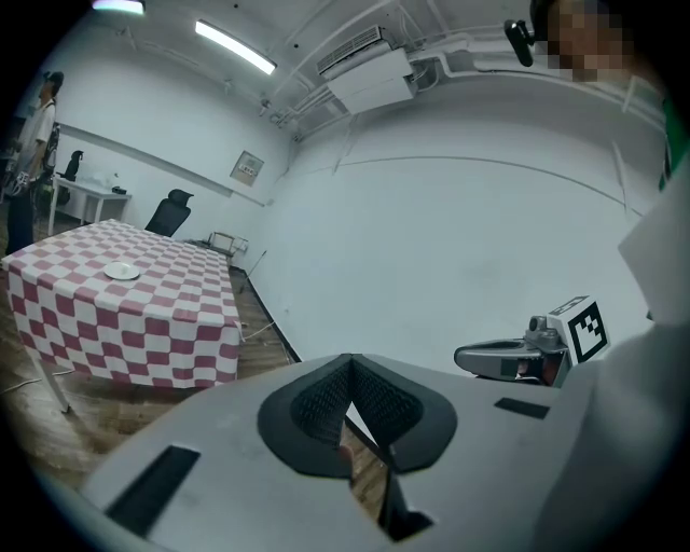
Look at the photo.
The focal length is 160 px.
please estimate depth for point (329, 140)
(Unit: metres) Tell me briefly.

Relative to the camera, point (329, 140) sits at a depth of 2.10 m.

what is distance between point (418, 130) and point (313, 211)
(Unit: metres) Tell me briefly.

The Euclidean distance from point (418, 130) to point (313, 211) measures 1.41 m.

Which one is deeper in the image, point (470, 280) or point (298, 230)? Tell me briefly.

Given point (298, 230) and point (470, 280), the farther one from the lens is point (298, 230).

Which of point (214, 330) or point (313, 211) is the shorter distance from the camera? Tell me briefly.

Looking at point (214, 330) and point (313, 211), what sits nearer the lens is point (214, 330).

